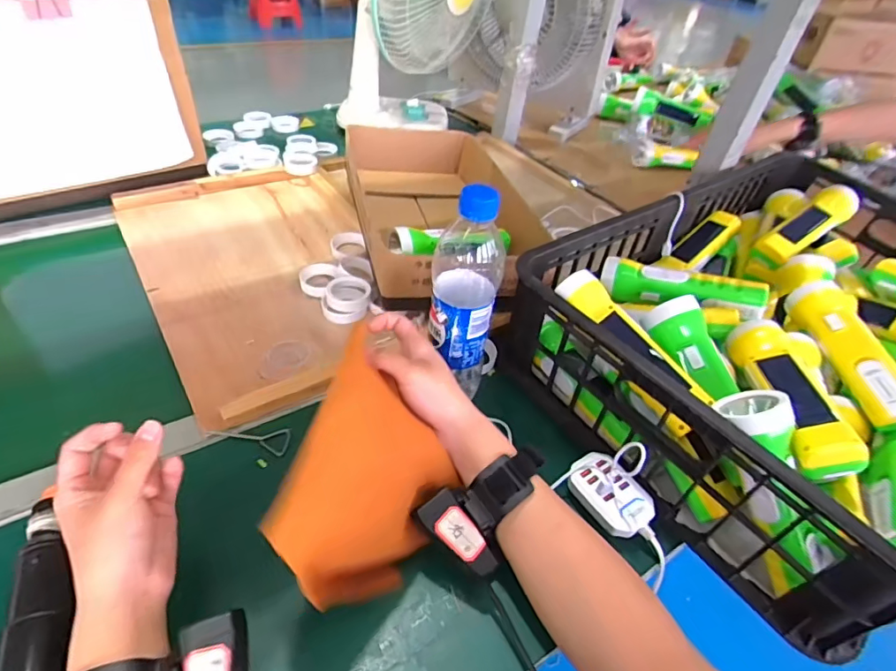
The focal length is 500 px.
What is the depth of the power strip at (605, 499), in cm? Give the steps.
Opposite edges: (586, 454), (634, 536)
True size ≈ 8.5 cm
Apparent size = √((634 - 586)² + (536 - 454)²) = 95 px
Distance from the camera = focal length × true size / apparent size = 500 × 8.5 / 95 = 44.7 cm
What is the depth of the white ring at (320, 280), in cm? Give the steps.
Opposite edges: (334, 264), (305, 294)
True size ≈ 5.5 cm
Apparent size = √((334 - 305)² + (294 - 264)²) = 42 px
Distance from the camera = focal length × true size / apparent size = 500 × 5.5 / 42 = 65.5 cm
